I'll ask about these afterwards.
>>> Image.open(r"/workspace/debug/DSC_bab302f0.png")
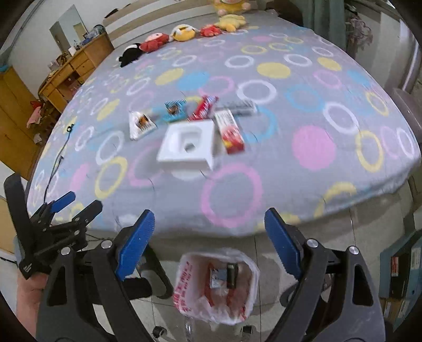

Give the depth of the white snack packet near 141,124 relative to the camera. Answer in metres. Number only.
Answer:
0.369
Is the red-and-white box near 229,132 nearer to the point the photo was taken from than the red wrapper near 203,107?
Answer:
yep
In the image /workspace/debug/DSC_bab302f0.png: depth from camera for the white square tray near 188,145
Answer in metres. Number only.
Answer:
0.318
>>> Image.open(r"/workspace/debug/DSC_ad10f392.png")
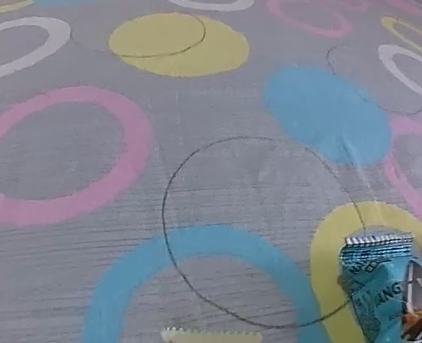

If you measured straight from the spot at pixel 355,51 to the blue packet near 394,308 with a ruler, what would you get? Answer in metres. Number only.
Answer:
0.290
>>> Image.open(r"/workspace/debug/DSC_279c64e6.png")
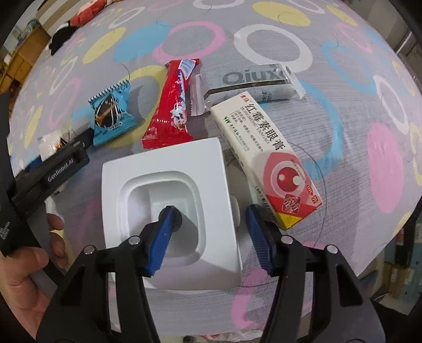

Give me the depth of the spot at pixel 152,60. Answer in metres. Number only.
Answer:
0.163
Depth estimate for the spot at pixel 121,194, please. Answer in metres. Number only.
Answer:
0.102
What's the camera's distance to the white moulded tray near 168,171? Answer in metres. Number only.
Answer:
0.100
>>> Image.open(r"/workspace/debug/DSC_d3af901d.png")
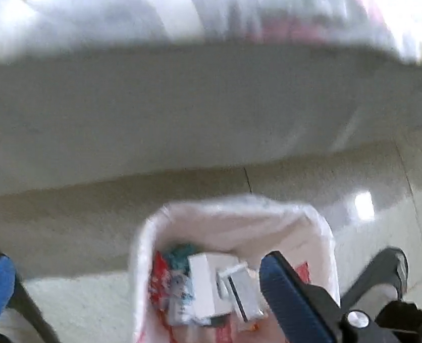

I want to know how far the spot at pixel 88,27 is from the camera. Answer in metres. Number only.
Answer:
0.112
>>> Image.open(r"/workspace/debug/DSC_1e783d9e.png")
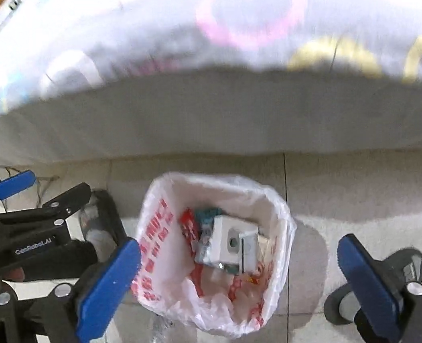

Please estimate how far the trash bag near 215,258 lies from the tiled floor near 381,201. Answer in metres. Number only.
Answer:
0.425
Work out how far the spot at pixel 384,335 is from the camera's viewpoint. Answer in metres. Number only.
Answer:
0.057
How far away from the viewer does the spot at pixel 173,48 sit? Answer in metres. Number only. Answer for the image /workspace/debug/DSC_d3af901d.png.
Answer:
0.138
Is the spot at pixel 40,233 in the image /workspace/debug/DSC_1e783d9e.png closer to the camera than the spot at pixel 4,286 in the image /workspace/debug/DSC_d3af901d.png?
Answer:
nope
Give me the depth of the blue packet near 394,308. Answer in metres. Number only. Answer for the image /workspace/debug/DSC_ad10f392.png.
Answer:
0.136
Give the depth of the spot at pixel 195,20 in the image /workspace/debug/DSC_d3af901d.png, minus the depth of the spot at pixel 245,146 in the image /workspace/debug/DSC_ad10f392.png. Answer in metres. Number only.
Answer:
-0.088
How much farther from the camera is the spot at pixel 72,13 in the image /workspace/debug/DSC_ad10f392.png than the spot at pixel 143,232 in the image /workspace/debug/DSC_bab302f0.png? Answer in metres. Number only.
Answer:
0.223
